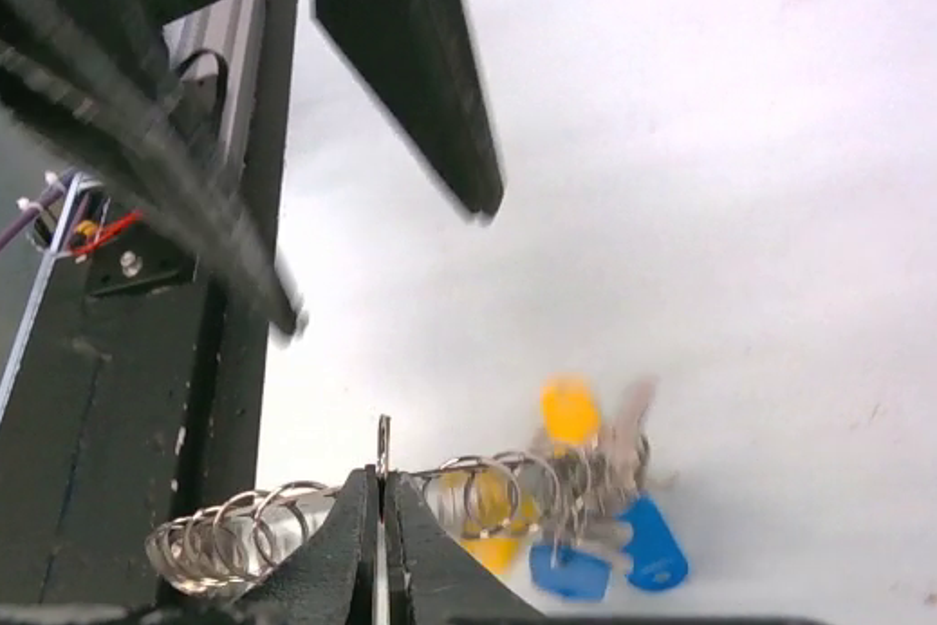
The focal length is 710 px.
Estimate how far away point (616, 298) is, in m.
0.324
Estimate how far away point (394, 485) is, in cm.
13.2
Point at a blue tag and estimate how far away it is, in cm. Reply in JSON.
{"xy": [659, 562], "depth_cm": 25.1}
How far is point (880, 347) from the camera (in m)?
0.275
